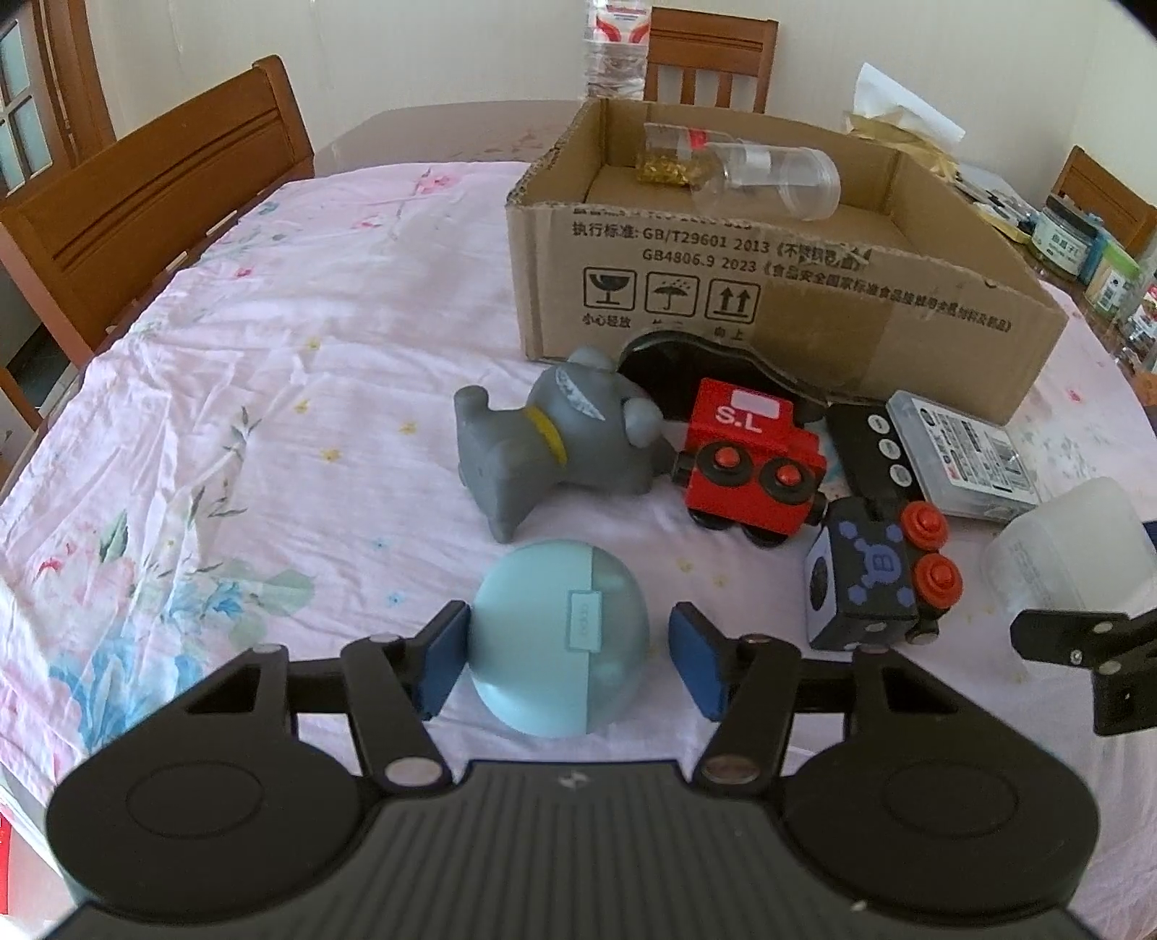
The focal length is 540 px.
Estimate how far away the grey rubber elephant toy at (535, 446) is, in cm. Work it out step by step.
Actual span ≈ 6.8 cm
Edge pixels: (459, 474), (654, 404)
Apparent span = √((654 - 459)² + (474 - 404)²) = 207 px
Depth = focal length · actual span / apparent span = 540 · 6.8 / 207 = 17.7 cm
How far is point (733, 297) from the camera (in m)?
0.191
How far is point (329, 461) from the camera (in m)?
0.199
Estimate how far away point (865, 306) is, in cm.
18.0
